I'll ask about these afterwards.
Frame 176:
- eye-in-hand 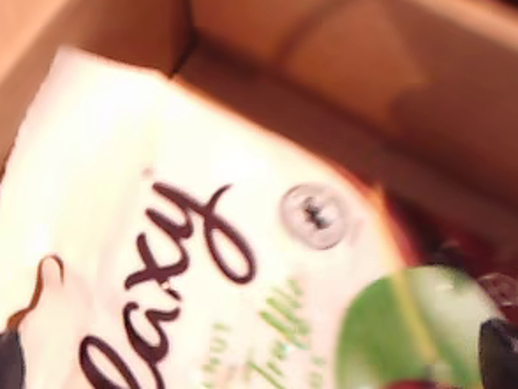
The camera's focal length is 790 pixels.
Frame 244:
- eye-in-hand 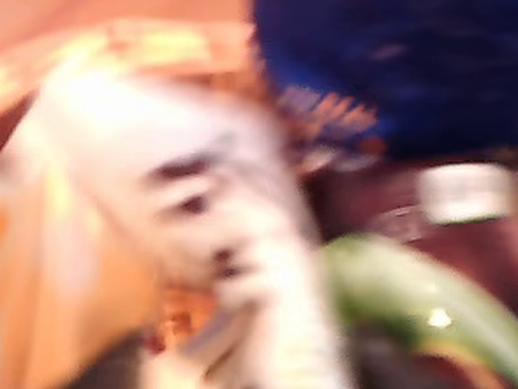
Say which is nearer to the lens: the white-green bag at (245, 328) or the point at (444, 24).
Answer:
the white-green bag at (245, 328)
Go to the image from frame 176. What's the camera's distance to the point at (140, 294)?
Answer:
approximately 14.3 cm
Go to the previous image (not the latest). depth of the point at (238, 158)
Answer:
approximately 15.7 cm
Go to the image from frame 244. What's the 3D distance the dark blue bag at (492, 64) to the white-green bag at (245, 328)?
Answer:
approximately 7.0 cm
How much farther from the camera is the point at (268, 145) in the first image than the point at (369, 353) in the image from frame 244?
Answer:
4.2 cm
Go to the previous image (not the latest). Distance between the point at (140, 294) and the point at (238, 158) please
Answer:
approximately 3.3 cm
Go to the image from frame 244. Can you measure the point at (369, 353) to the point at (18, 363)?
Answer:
approximately 5.0 cm
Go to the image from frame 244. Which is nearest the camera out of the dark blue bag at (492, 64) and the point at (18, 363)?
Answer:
the point at (18, 363)
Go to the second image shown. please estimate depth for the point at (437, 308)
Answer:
approximately 11.7 cm
